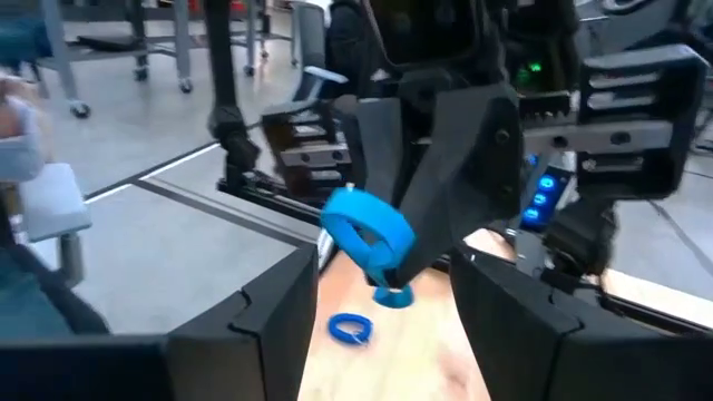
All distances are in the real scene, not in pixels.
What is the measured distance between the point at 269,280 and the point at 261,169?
683 mm

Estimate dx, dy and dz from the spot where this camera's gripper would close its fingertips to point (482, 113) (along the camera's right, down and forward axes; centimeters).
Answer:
(3.6, -5.0, 2.3)

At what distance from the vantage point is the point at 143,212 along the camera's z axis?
196.2 centimetres

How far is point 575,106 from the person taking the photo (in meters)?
0.145

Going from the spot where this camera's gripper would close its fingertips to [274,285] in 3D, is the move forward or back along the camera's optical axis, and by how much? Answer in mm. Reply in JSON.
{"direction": "back", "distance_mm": 33}

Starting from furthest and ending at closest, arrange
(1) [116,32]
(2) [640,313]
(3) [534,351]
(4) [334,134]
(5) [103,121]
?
(1) [116,32] → (5) [103,121] → (2) [640,313] → (4) [334,134] → (3) [534,351]

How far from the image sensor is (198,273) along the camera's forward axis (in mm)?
1632

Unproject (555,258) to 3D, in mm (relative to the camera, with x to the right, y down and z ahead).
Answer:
(312, 94, 561)

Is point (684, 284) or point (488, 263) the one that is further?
point (684, 284)

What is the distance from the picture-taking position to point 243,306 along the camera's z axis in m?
0.066

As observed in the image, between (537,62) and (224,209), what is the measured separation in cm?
207.2

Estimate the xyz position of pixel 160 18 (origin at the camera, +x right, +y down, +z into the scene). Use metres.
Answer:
(-2.044, -1.897, 3.782)

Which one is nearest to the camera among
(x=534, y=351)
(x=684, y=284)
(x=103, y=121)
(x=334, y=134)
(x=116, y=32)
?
(x=534, y=351)

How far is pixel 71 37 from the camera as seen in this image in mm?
3140

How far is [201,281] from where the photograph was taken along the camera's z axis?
1594 mm

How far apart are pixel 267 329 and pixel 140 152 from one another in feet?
9.560

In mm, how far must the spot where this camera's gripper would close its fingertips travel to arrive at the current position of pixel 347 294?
446

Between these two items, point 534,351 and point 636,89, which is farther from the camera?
point 636,89

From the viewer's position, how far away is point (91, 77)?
373.1cm

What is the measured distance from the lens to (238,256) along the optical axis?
1770 mm

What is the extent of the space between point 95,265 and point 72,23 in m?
3.158

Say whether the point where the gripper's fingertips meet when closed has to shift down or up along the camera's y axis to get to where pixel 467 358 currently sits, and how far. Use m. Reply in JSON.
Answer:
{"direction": "down", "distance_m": 0.190}

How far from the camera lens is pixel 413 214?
0.382 feet

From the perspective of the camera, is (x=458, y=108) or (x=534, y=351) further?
(x=458, y=108)

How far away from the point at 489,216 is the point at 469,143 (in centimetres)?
3.8

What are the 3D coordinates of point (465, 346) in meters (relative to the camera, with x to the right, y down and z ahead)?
(0.148, 0.200, 0.486)
